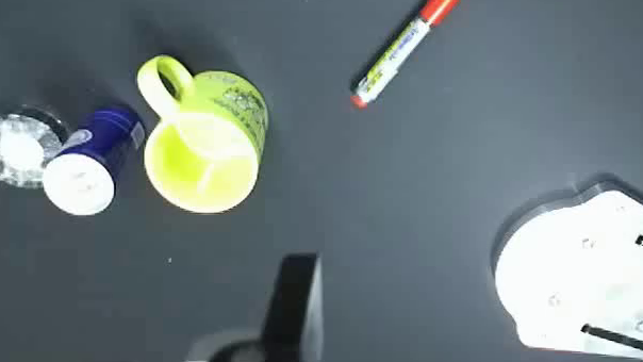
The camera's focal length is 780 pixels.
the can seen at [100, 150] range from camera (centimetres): 62
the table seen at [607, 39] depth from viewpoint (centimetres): 65
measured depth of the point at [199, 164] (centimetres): 67
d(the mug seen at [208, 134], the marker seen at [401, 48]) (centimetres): 18
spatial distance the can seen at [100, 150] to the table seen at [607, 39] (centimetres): 43
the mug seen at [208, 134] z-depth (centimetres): 67
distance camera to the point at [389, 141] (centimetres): 71
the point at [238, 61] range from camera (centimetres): 68
